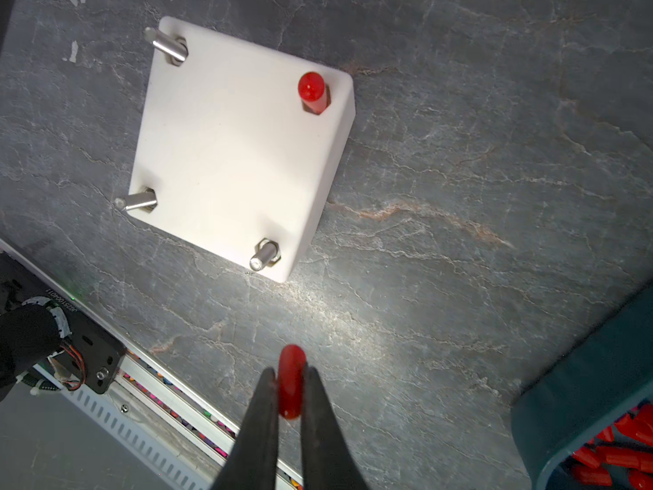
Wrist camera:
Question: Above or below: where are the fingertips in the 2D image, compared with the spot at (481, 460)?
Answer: above

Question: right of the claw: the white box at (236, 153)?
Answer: no

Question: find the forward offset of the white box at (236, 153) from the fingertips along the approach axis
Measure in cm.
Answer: about 9.4 centimeters

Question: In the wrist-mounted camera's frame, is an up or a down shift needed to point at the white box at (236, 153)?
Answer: up

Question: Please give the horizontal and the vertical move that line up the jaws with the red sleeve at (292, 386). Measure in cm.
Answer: right by 0.1 centimeters, up by 0.5 centimeters

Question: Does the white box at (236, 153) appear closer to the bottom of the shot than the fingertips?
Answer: no

